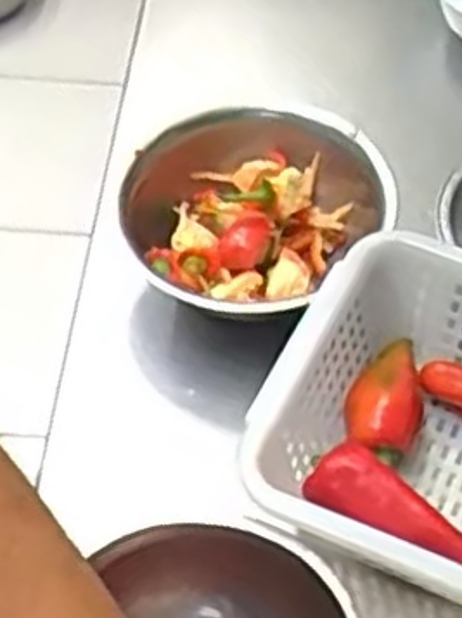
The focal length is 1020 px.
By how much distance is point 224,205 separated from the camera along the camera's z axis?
0.664 meters

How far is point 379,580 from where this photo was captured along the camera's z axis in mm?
546

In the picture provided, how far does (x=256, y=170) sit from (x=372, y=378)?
0.572 ft

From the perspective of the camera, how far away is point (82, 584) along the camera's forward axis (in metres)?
0.380

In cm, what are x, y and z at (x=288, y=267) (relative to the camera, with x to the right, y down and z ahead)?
(3.6, -2.6, 64.4)

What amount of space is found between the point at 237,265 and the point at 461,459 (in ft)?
0.594

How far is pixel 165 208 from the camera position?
67.7 cm

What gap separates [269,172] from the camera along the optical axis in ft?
2.206

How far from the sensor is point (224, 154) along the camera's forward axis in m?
0.691

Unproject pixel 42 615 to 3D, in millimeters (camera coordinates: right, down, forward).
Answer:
(-63, 103, 360)

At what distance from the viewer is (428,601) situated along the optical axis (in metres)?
0.539

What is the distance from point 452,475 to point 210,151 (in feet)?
0.878

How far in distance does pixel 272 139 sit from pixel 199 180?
56 mm

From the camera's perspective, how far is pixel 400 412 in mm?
576

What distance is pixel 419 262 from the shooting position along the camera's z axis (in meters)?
0.586

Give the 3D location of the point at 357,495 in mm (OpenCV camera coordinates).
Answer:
(67, 98, 539)

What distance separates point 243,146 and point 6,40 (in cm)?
162.0

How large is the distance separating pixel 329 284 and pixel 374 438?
9.0 cm
